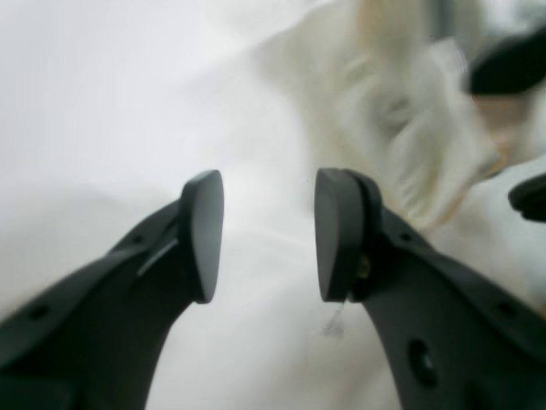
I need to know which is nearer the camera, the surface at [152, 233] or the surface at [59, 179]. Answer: the surface at [152, 233]
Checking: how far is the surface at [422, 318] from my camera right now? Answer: 7.1 cm
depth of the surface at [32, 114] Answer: 18.4 cm
